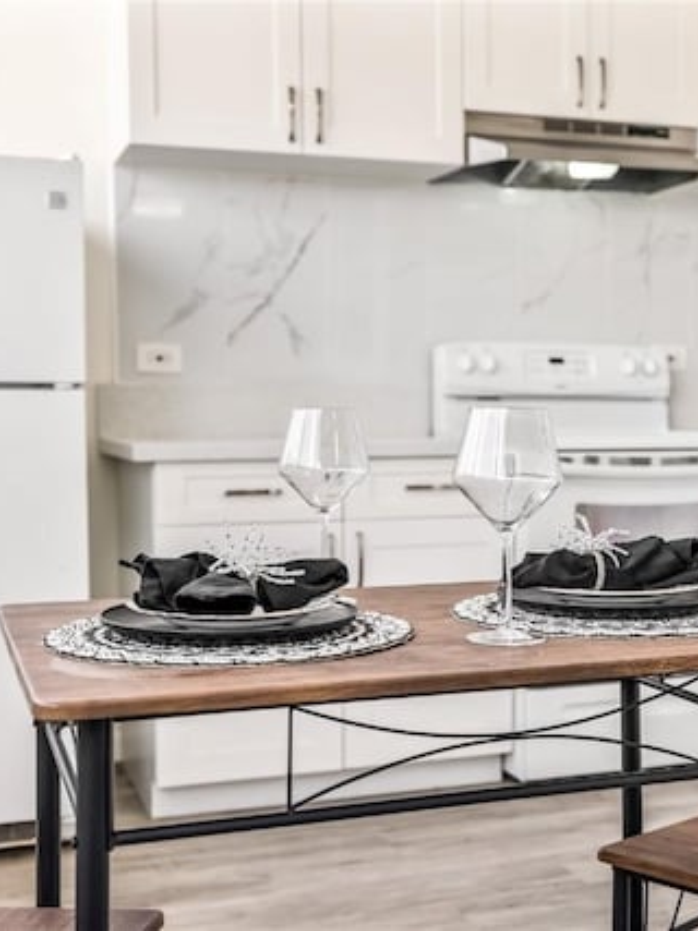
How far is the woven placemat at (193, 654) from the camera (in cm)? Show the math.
Opposite edges: (45, 643), (411, 638)
Actual span ~ 35.5 cm
Span in the image = sqrt((411 - 45)**2 + (643 - 638)**2) = 366 px
Focal length ~ 1310 px
Distance from the camera = focal length * actual span / span in the image = 1310 * 35.5 / 366 = 127.1 cm
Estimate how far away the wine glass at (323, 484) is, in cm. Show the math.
Opposite edges: (354, 415), (320, 555)
Actual span ~ 16.1 cm
Span in the image = sqrt((354 - 320)**2 + (555 - 415)**2) = 144 px
Distance from the camera = focal length * actual span / span in the image = 1310 * 16.1 / 144 = 146.5 cm
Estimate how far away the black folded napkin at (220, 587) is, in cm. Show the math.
Opposite edges: (122, 566), (347, 566)
Actual span ~ 22.5 cm
Span in the image = 347 - 122 = 225 px
Distance from the camera = focal length * actual span / span in the image = 1310 * 22.5 / 225 = 131.0 cm
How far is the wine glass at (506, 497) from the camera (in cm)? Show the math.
Opposite edges: (513, 405), (496, 646)
Actual span ~ 24.9 cm
Span in the image = sqrt((513 - 496)**2 + (646 - 405)**2) = 242 px
Distance from the camera = focal length * actual span / span in the image = 1310 * 24.9 / 242 = 134.8 cm
